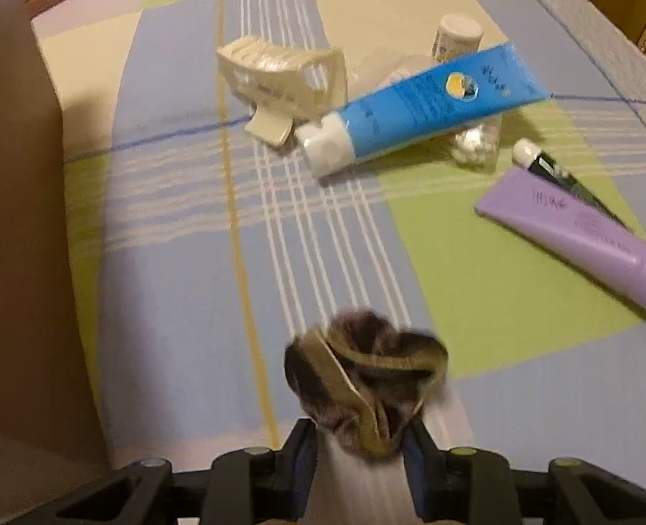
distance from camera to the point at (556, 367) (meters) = 0.192
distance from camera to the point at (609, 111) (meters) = 0.302
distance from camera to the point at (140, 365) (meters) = 0.189
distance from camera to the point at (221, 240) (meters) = 0.225
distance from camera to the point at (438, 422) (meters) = 0.178
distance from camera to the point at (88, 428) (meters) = 0.159
